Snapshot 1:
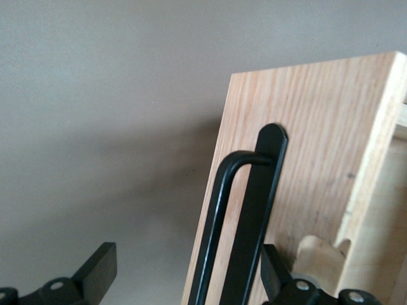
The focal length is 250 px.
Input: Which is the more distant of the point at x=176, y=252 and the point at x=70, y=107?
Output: point at x=176, y=252
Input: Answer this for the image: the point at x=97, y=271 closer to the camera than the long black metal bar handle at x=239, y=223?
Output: yes
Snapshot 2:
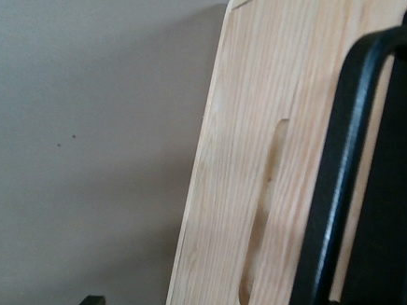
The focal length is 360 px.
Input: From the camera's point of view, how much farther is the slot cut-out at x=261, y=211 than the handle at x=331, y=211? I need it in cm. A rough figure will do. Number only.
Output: 12
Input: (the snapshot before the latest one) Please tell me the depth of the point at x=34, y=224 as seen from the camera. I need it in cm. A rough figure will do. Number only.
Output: 34
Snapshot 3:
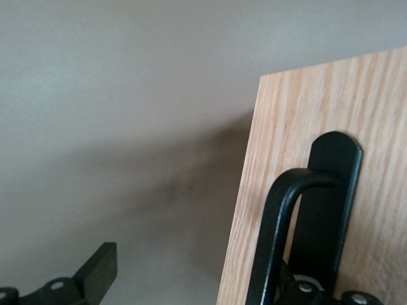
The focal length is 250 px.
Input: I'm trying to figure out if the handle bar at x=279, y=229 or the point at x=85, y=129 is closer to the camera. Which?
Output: handle bar at x=279, y=229
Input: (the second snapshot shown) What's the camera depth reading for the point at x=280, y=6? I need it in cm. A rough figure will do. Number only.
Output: 23
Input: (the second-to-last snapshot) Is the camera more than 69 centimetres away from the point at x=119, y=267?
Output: no
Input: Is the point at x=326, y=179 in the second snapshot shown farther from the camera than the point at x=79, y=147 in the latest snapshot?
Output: no
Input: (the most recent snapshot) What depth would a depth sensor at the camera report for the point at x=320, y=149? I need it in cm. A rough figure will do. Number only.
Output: 14
